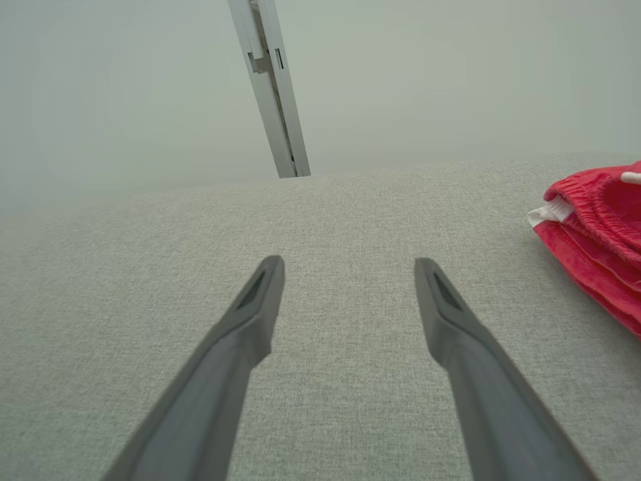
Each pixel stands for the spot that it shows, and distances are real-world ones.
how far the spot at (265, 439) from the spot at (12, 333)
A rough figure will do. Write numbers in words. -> twenty-five centimetres
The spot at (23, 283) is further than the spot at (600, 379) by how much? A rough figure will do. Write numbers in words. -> eighteen centimetres
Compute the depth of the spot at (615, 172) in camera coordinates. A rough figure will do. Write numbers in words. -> nineteen centimetres
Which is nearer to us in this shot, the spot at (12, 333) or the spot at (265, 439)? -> the spot at (265, 439)
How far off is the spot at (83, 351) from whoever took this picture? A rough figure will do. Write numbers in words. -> twenty-five centimetres
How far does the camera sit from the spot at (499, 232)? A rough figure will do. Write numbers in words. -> twenty-seven centimetres
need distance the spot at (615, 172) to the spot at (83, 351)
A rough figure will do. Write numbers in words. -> thirty-eight centimetres
